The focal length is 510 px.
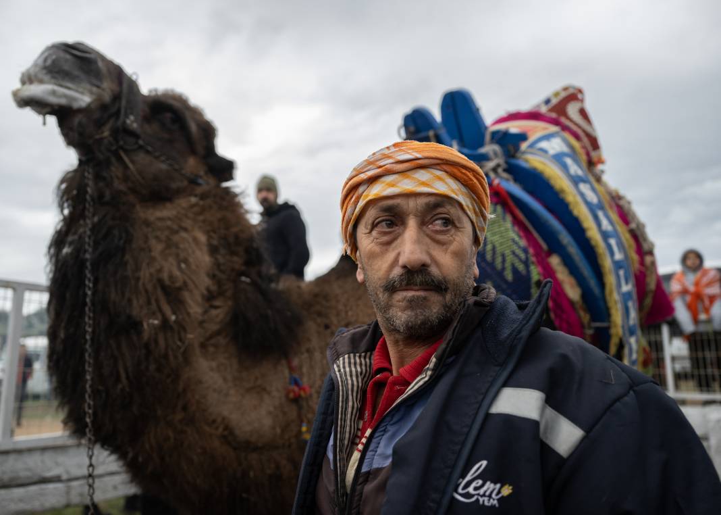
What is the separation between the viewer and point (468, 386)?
39.1 inches

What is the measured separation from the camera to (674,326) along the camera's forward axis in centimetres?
601

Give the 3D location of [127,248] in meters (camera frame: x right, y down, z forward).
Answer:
(-1.17, -0.05, 2.57)

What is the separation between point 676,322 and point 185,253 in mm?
5662

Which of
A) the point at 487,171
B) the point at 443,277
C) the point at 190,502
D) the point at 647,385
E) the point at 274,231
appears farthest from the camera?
the point at 274,231

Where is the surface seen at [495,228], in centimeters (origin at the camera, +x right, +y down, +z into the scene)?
(70, -15, 265)

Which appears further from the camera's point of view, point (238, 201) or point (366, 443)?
point (238, 201)

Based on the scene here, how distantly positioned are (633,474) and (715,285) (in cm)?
603

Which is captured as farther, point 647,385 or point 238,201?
point 238,201

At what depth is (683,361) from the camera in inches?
233

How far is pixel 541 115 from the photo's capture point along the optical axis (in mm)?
4070

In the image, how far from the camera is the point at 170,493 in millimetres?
2445

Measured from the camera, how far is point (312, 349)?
290cm

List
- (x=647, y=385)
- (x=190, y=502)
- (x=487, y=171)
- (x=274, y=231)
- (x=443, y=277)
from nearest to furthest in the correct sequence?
(x=647, y=385) → (x=443, y=277) → (x=190, y=502) → (x=487, y=171) → (x=274, y=231)

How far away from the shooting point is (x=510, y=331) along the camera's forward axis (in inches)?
40.6

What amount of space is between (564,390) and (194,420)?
192cm

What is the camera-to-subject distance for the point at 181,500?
245 centimetres

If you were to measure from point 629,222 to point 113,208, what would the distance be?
140 inches

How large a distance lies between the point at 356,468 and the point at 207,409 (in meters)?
1.53

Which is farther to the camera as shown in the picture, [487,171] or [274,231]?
[274,231]

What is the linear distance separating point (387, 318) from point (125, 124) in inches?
92.2

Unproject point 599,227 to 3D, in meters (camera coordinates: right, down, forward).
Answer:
(1.44, -0.18, 3.09)

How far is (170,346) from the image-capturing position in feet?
8.11
